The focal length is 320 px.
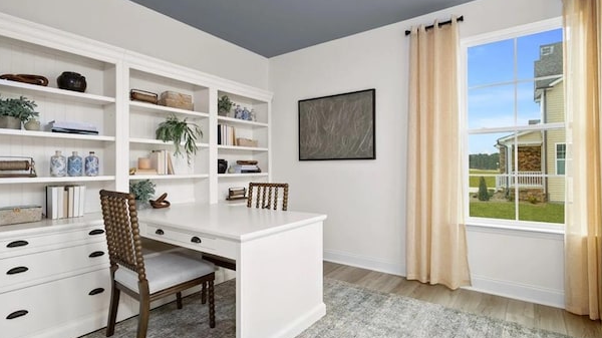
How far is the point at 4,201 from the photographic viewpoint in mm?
2231

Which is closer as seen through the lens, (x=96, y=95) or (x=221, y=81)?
(x=96, y=95)

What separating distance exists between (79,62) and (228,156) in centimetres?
181

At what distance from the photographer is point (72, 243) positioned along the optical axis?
2.16 m

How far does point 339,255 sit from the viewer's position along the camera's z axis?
152 inches

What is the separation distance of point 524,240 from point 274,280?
224 centimetres

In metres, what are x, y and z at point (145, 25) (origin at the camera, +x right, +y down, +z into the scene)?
(-1.50, -1.39, 3.11)

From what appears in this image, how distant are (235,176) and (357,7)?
220cm

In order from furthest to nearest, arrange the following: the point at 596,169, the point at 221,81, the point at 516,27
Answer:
the point at 221,81 → the point at 516,27 → the point at 596,169

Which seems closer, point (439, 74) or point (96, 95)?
point (96, 95)

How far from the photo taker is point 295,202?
14.0 feet

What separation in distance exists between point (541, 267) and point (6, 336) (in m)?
3.83

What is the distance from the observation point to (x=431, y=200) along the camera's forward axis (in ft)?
10.2

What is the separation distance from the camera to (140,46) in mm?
3064

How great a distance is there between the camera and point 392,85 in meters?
3.47

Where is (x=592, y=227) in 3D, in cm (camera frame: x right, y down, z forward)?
(215, 43, 237)

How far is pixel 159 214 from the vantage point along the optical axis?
2493mm

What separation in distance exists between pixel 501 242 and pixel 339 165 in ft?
5.89

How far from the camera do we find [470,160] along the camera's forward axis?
317 cm

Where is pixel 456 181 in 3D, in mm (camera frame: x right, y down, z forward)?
(1440, 112, 2988)

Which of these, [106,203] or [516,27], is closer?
[106,203]

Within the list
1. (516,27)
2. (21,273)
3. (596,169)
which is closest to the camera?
(21,273)

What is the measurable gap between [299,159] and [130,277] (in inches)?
103
